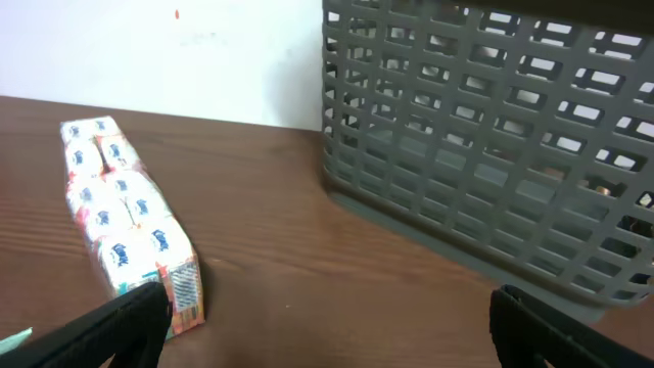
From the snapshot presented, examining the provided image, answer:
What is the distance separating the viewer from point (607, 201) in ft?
0.830

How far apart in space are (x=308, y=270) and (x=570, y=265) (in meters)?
0.240

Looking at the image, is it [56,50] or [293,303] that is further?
[56,50]

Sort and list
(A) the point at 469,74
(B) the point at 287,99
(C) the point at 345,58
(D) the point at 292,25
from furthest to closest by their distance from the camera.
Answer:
(B) the point at 287,99, (D) the point at 292,25, (C) the point at 345,58, (A) the point at 469,74

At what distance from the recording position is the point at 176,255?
0.224 metres

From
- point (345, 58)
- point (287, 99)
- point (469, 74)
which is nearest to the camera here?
point (469, 74)

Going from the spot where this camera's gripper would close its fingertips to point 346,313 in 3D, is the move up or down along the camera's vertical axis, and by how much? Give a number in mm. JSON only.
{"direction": "down", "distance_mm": 80}

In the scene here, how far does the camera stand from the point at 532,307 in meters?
0.079

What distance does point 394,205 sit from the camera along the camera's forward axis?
37.6 cm

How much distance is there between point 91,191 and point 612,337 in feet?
1.616

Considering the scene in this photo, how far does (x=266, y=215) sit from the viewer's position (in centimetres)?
39.3

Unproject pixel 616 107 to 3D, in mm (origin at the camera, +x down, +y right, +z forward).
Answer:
(-52, 195, 223)

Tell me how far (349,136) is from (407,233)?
0.429ft

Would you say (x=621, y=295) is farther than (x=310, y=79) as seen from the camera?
No

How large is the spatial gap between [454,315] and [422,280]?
0.146 ft

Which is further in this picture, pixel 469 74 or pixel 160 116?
pixel 160 116

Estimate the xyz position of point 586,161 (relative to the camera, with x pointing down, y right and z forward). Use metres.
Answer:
(-0.018, 0.192, 0.245)

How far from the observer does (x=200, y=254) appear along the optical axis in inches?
12.89

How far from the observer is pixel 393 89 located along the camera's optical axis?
1.067ft

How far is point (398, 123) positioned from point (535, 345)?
0.270 meters

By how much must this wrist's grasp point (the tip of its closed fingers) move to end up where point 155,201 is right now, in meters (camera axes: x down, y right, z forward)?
(-0.019, -0.144, 0.182)

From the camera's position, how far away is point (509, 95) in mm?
279

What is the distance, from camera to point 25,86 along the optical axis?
1.870 feet

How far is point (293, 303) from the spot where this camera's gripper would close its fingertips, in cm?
21.2

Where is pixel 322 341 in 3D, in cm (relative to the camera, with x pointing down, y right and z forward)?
(12.6, -0.5, 26.5)

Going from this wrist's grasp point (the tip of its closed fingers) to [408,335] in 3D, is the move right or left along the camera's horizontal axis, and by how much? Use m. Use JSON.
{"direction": "right", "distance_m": 0.068}

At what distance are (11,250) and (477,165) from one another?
432mm
